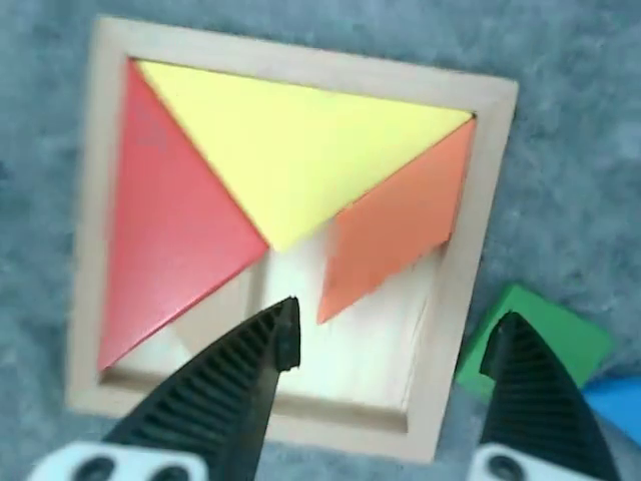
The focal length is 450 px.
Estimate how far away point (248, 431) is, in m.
0.09
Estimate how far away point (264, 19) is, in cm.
13.6
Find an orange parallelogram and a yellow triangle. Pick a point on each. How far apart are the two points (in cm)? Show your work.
Orange parallelogram: pixel (397, 229), depth ≈ 13.5 cm
Yellow triangle: pixel (299, 149), depth ≈ 13.2 cm
Gap across the image ≈ 3.7 cm
Depth gap = 13.5 − 13.2 = 0.3 cm
Straight-line distance = √(gap across the image² + depth gap²) = √(3.7² + 0.3²) = 3.7 cm
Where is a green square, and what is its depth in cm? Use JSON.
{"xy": [567, 338], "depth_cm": 14.0}
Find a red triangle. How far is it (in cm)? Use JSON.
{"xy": [169, 219], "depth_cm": 13.6}
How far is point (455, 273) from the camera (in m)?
0.14
